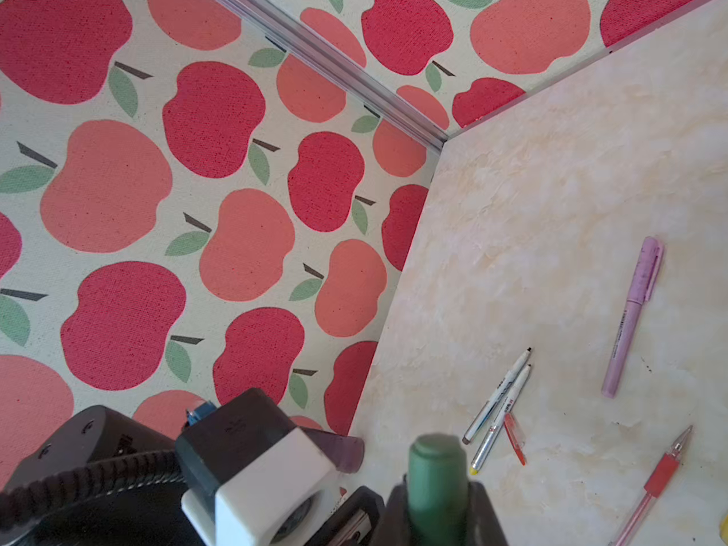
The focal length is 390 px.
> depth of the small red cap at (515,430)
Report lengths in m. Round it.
0.38 m or so.
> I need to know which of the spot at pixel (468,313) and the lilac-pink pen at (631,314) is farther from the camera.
That would be the spot at pixel (468,313).
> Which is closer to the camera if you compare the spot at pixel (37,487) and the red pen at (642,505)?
The spot at pixel (37,487), by the look of it.
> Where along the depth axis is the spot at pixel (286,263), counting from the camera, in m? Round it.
I'd say 0.75 m.
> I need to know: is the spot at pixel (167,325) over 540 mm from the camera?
yes
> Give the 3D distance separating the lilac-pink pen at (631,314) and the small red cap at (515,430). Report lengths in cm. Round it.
Roughly 16 cm.
